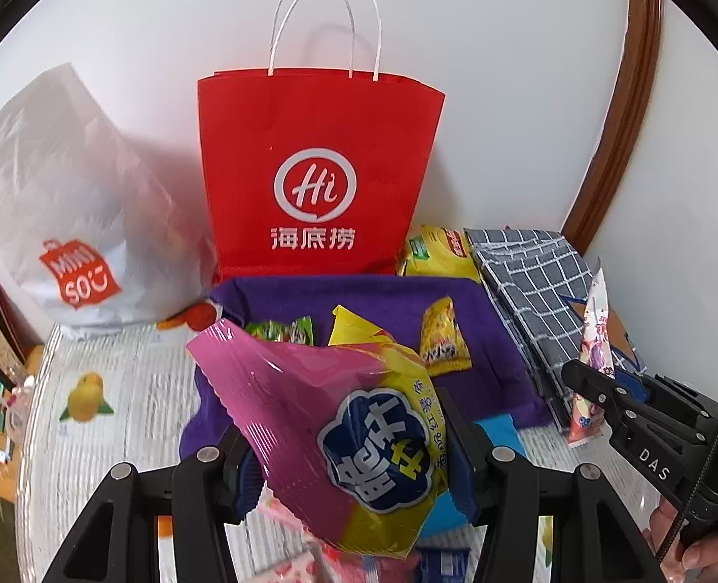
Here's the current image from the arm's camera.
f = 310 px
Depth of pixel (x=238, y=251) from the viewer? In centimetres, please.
33.9 centimetres
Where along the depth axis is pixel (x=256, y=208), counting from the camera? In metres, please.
0.307 metres
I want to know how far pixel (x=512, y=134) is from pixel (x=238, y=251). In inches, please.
18.0 inches
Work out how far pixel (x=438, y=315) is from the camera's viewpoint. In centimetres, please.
34.3 centimetres
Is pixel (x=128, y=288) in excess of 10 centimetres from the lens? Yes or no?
yes
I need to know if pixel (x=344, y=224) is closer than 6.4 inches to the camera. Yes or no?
no
